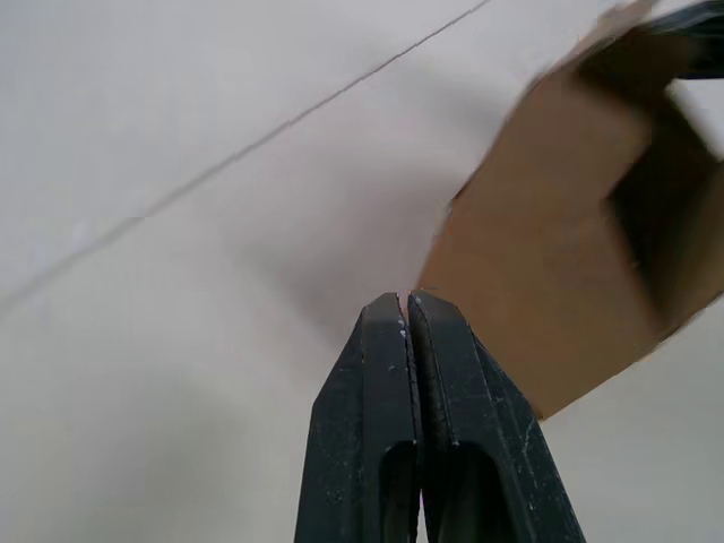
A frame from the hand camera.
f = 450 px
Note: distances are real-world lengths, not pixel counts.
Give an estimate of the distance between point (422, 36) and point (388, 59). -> 4.8 centimeters.
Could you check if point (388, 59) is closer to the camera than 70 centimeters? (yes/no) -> Yes.
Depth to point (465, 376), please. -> 6.5 centimeters.
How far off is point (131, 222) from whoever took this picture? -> 20.3 centimeters.
